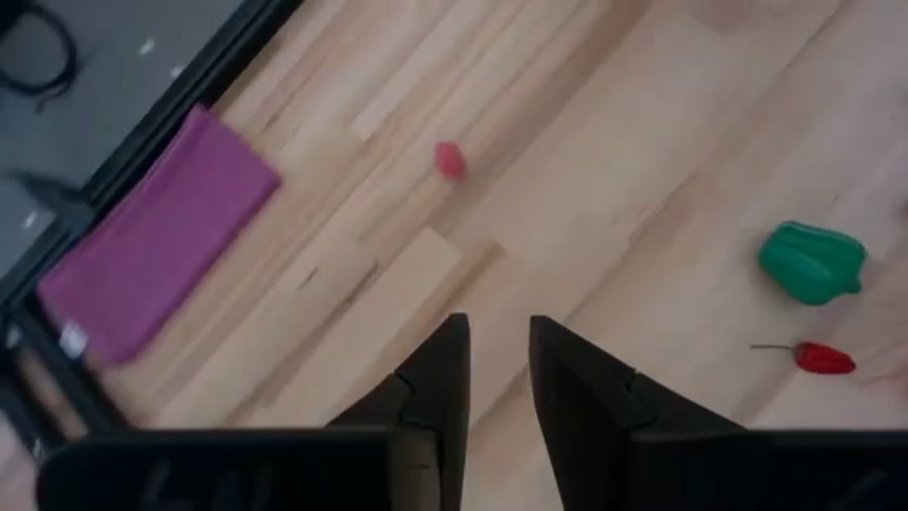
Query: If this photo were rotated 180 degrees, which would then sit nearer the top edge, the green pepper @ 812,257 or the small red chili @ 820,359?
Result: the small red chili
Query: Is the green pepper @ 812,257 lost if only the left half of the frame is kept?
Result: yes
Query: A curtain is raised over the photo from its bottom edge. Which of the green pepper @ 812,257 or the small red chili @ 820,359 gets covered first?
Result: the small red chili
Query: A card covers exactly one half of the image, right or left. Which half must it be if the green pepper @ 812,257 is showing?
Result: left
